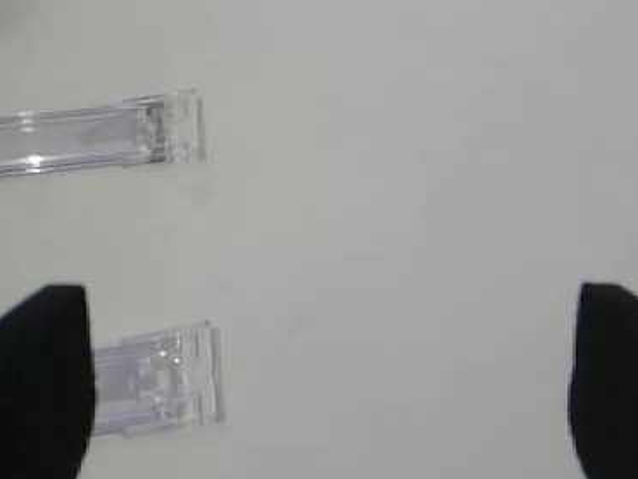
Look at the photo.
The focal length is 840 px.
### Estimate the real-world distance between the point at (590, 379) and the point at (359, 202). Use m. Tell me briefly.
approx 0.243 m

### How far does the point at (71, 385) lie from the point of view of this shot in m? Answer in a sentence.
I'd estimate 0.115 m.

### Does the point at (19, 87) lie beyond 0.2 m of the camera? Return a boolean.
True

### Compute the depth of the point at (359, 202) in camera coordinates. Use m. Tell me briefly.
Around 0.355 m.

### Which one's further back, the point at (575, 199) or the point at (590, 379)? Answer in a sentence.
The point at (575, 199), it's more distant.

